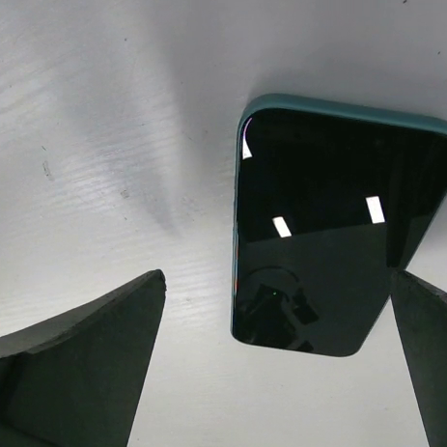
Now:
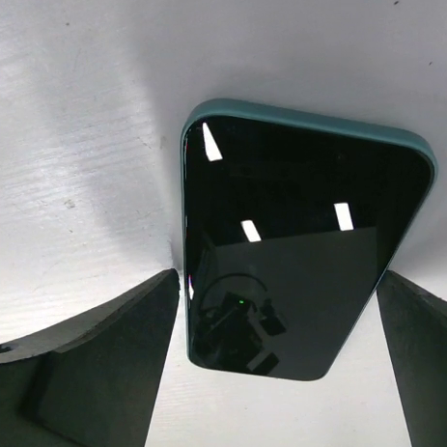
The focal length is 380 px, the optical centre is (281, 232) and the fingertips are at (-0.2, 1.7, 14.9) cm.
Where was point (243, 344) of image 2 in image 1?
[277, 332]
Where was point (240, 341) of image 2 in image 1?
[274, 330]
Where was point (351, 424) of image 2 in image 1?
[383, 397]
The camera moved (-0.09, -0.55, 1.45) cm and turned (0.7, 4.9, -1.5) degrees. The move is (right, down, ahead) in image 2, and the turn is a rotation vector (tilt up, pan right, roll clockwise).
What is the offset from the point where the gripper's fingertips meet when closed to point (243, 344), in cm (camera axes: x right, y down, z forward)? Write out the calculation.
In image 1: (277, 332)
Lens distortion: small
With the camera's turn undone = (277, 332) rotated by (-0.7, -4.9, 1.5) degrees = (242, 337)
Disparity in y = 337 - 344 = -7 px, too small to triangulate
Depth by eye ~ 16.8 cm
Right of the camera = (x - centre x) * depth / focal length = (243 - 281) * 16.8 / 380 = -1.7 cm
Down from the camera = (y - centre y) * depth / focal length = (344 - 232) * 16.8 / 380 = 5.0 cm
From the fingertips = (right, down, depth) - fingertips = (-1.7, 5.0, 16.8) - (-0.2, 1.7, 14.9) = (-1.5, 3.3, 1.9) cm
Between the fingers? no
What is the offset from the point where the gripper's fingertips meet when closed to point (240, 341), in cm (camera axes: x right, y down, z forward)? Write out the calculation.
In image 1: (274, 330)
Lens distortion: small
With the camera's turn undone = (274, 330) rotated by (-0.7, -4.9, 1.5) degrees = (239, 335)
Disparity in y = 335 - 341 = -6 px, too small to triangulate
Depth by eye ~ 16.7 cm
Right of the camera = (x - centre x) * depth / focal length = (240 - 281) * 16.7 / 380 = -1.8 cm
Down from the camera = (y - centre y) * depth / focal length = (341 - 232) * 16.7 / 380 = 4.8 cm
From the fingertips = (right, down, depth) - fingertips = (-1.8, 4.8, 16.7) - (-0.2, 1.7, 14.9) = (-1.6, 3.1, 1.8) cm
Between the fingers? no
